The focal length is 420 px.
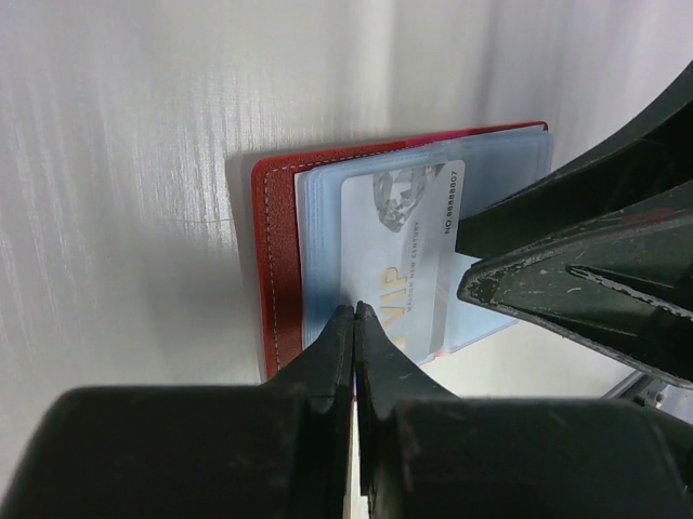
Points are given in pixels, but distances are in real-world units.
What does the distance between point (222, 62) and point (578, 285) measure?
0.12 metres

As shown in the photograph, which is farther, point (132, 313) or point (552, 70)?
point (552, 70)

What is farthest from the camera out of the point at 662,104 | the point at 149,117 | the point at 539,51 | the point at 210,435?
the point at 539,51

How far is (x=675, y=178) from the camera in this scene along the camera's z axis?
148mm

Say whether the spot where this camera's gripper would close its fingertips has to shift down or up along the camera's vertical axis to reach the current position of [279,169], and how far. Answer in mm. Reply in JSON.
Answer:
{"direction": "up", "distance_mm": 45}

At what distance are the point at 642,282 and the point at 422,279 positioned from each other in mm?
73

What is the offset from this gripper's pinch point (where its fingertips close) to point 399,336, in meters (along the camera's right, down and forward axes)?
(0.018, 0.012, 0.021)

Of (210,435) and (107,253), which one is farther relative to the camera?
(107,253)

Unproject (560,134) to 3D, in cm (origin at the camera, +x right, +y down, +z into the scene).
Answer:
(10.9, -6.6, 21.9)

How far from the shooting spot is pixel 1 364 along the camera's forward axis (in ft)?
0.32

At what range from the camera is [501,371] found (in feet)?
0.83

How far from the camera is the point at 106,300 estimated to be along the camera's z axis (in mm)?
107

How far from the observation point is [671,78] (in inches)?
11.28

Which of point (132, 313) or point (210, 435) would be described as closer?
point (210, 435)

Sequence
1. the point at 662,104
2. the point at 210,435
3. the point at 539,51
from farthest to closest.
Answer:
the point at 539,51 > the point at 662,104 > the point at 210,435

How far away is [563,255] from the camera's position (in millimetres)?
131

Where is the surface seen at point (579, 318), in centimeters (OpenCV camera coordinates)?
(7.7, 2.0, 14.2)

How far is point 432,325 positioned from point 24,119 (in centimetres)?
15.1

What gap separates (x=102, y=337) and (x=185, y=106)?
0.06 m

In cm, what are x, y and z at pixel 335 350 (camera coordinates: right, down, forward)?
(-0.4, 2.1, 9.9)

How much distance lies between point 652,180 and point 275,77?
13.5cm

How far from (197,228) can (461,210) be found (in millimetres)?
104

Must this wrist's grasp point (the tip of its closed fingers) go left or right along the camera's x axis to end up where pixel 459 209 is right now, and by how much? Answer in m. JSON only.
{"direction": "right", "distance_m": 0.042}

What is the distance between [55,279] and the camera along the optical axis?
99 millimetres

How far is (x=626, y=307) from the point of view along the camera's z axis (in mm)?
137

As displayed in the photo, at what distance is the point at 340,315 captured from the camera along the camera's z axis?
0.13 metres

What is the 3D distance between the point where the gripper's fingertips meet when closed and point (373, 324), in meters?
0.03
